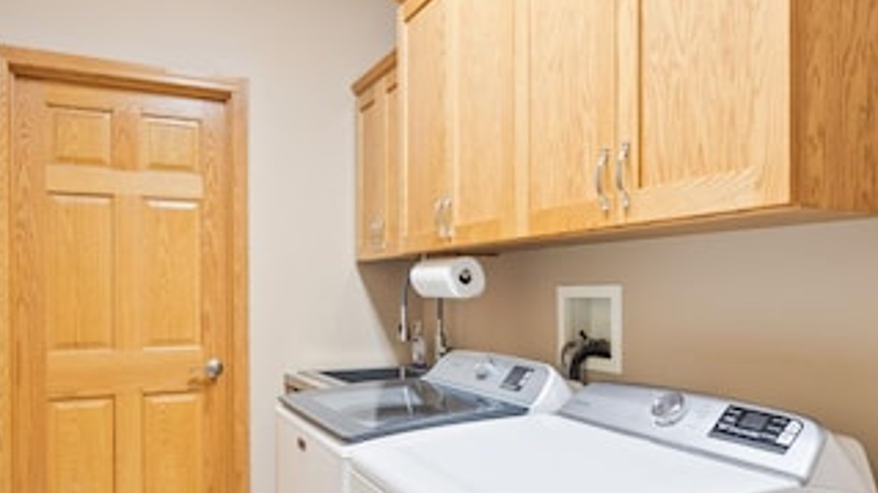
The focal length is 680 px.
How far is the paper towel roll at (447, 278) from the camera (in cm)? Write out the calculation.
Opposite edges: (409, 282), (486, 277)
Actual span ≈ 23.6 cm
Apparent span = √((486 - 409)² + (282 - 277)²) = 77 px
Distance = focal length × actual span / apparent span = 680 × 23.6 / 77 = 208.4 cm
